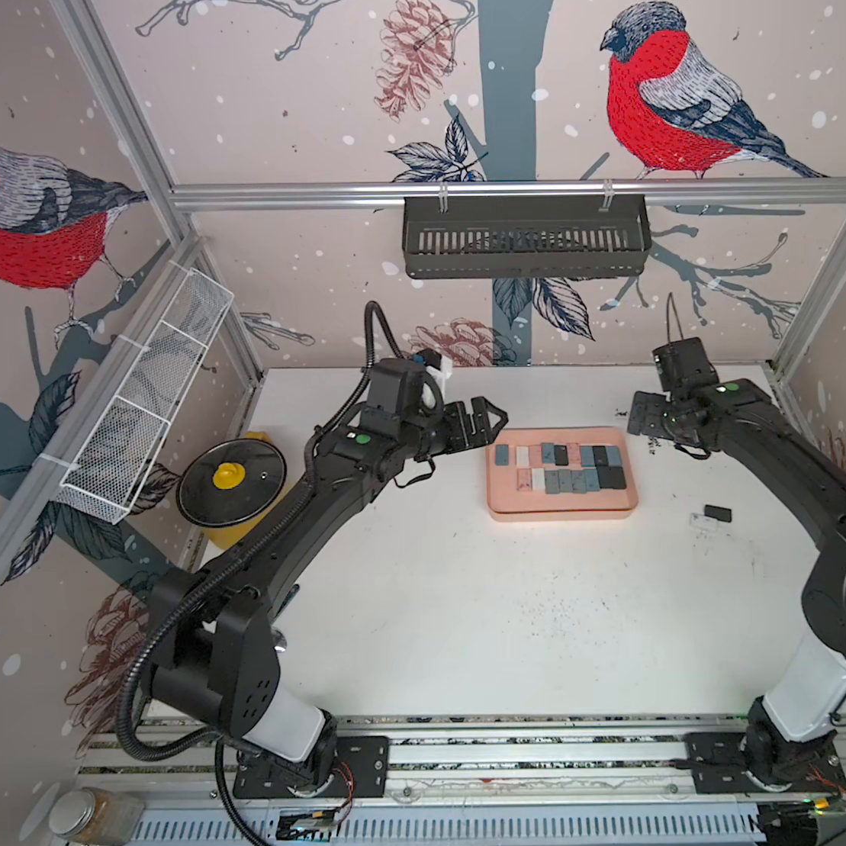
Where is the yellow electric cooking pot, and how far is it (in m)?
(225, 484), 0.882 m
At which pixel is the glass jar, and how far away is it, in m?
(103, 815), 0.654 m
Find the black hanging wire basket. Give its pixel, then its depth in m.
(461, 241), 1.078 m
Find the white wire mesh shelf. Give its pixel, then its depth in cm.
(110, 471), 80.1 cm
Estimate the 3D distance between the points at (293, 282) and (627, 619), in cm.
87.0
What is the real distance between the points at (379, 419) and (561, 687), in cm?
49.5
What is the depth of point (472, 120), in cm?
88.6
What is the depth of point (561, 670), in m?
0.837
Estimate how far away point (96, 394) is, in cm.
72.4
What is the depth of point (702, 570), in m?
0.934
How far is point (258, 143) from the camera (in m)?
0.902
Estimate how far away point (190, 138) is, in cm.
89.8
